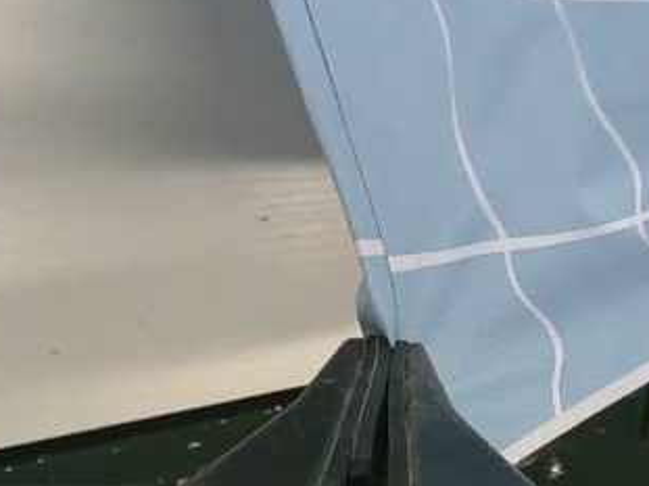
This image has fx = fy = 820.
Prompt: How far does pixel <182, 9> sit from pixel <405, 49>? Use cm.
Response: 9.8 cm

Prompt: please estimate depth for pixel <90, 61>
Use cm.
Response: 25.8 cm

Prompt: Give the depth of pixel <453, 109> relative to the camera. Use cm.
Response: 20.6 cm

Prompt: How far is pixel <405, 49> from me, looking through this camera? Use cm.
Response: 20.1 cm

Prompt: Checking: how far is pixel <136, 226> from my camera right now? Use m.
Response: 0.280 m

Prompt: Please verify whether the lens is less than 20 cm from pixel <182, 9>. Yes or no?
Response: no

